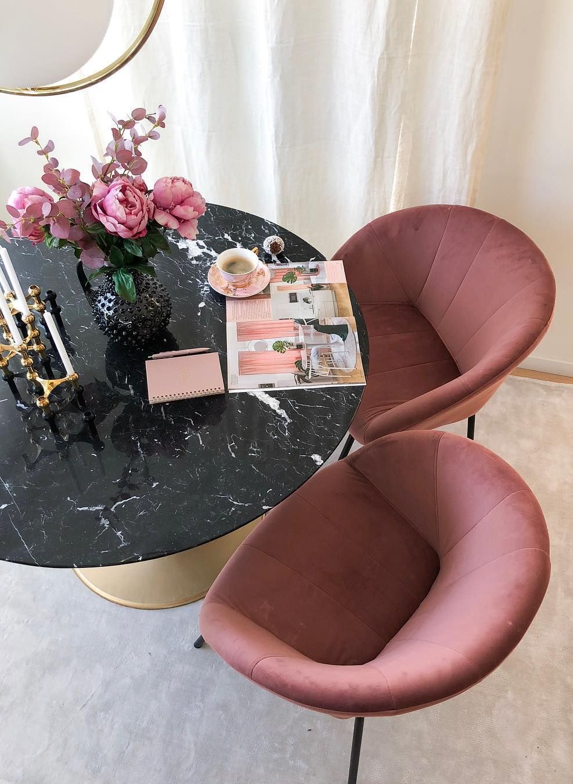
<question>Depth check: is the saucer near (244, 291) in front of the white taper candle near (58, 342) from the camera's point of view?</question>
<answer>No</answer>
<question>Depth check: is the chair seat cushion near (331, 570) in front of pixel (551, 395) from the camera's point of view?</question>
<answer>Yes</answer>
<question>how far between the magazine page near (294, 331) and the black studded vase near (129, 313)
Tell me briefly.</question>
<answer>0.36 m or so.</answer>
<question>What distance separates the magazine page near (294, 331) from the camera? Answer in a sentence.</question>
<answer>It's 1.92 m away.</answer>
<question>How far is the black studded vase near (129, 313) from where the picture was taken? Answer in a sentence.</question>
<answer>The black studded vase near (129, 313) sits about 1.84 m away.</answer>
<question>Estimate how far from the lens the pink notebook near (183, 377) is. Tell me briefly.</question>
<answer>Around 1.83 m.</answer>
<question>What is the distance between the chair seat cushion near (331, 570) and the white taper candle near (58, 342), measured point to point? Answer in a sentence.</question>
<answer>The distance is about 0.72 m.</answer>
